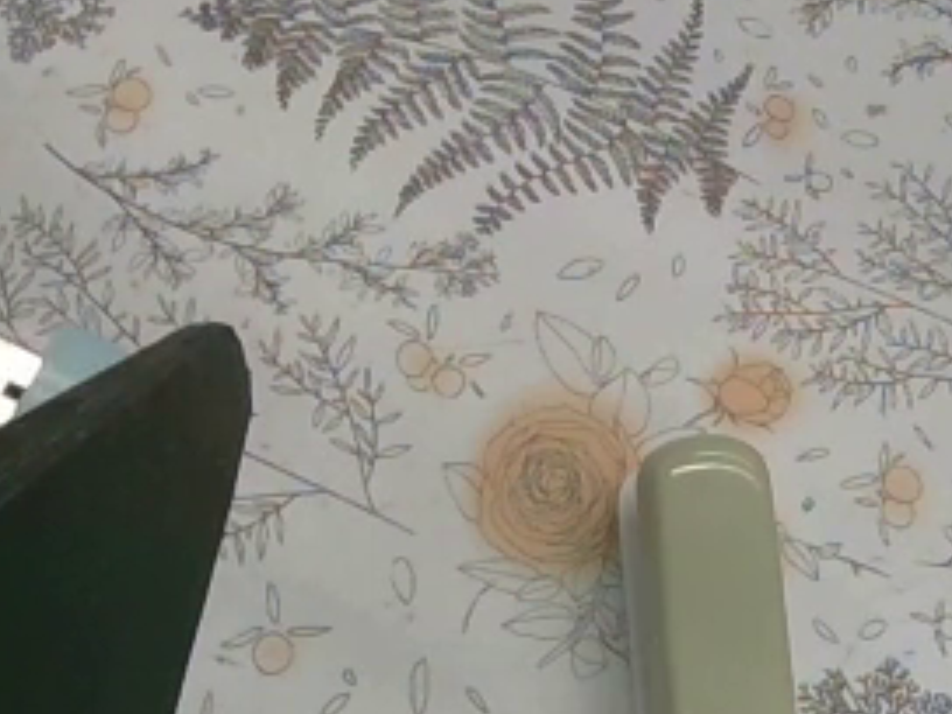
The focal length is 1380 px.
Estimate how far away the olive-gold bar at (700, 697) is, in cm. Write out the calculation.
True span ≈ 3.4 cm
Opposite edges: (636, 704), (793, 689)
Apparent span = sqrt((793 - 636)^2 + (704 - 689)^2) = 158 px
Distance = focal length * true span / apparent span = 1380 * 3.4 / 158 = 29.7 cm
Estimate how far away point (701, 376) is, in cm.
35.8
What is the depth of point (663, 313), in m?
0.363
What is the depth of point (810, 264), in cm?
37.5
